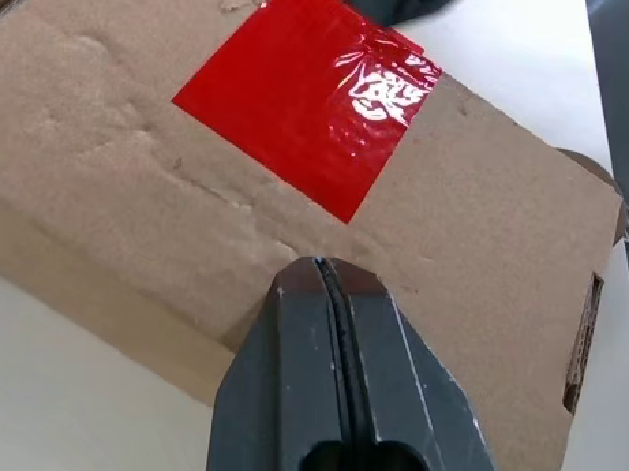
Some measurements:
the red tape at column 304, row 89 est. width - 43 millimetres
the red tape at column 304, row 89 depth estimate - 116 millimetres
